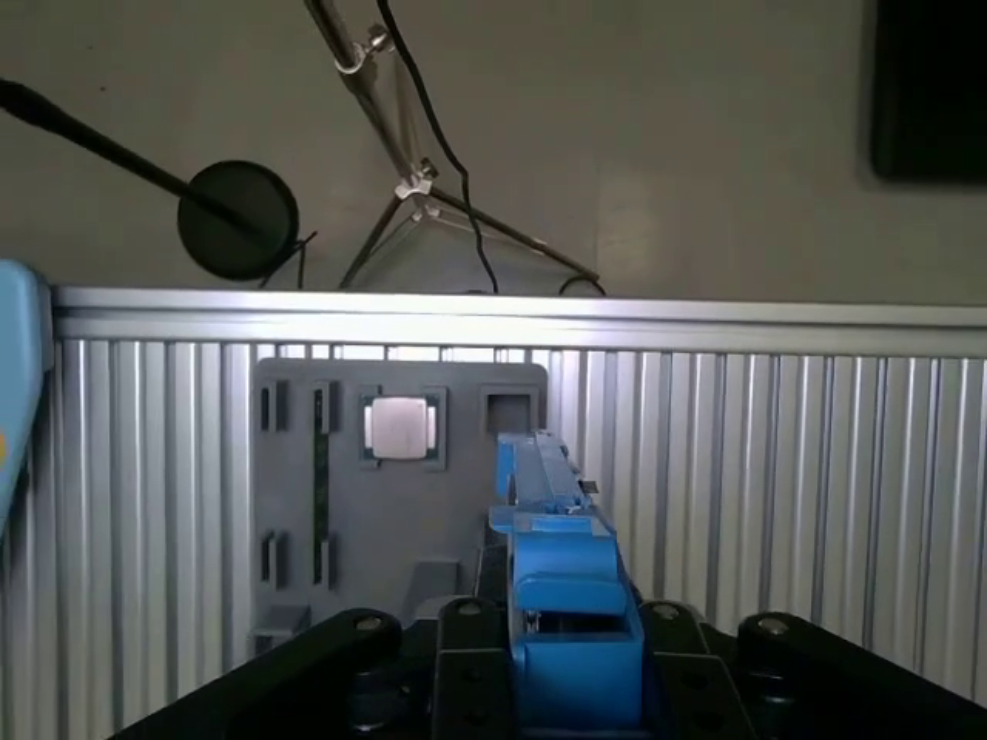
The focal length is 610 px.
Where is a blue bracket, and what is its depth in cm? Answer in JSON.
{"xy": [574, 625], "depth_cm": 10.0}
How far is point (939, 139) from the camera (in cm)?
120.7
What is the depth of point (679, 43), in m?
1.244
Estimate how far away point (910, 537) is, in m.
0.447
